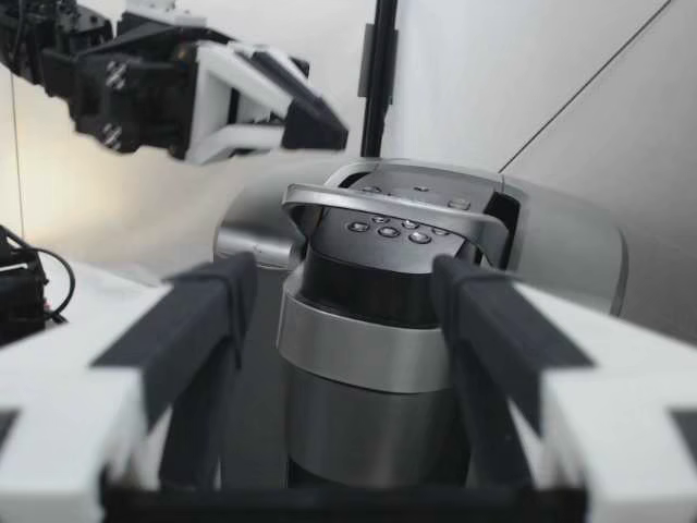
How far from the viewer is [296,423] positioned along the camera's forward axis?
350mm

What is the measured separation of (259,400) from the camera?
1.459 ft

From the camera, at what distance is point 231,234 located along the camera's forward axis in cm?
41.0

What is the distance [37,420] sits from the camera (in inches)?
2.45

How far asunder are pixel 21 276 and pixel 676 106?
23.85 inches

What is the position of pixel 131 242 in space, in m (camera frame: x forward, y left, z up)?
(0.986, 0.304, 0.041)

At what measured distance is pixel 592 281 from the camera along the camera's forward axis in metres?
0.40

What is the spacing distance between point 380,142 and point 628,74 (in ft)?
0.81

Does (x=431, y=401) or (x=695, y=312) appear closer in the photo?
(x=431, y=401)

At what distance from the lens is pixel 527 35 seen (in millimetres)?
641

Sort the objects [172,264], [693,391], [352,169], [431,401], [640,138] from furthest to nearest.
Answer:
[172,264]
[640,138]
[352,169]
[431,401]
[693,391]

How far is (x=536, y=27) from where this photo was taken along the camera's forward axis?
2.090 feet

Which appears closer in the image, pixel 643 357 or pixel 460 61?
pixel 643 357

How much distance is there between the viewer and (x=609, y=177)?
0.66 meters

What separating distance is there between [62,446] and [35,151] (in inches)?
40.26

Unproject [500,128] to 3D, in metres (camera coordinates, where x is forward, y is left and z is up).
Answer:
(0.678, -0.151, 0.140)

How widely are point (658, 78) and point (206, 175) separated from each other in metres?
0.55

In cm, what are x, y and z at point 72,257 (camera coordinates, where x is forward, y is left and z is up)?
(102.3, 40.3, 2.0)

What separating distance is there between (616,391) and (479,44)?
2.098 feet

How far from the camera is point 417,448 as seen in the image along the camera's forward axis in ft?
1.10

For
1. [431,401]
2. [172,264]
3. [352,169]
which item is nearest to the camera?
[431,401]

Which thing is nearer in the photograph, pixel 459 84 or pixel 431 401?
pixel 431 401

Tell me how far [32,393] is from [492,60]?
25.70 inches
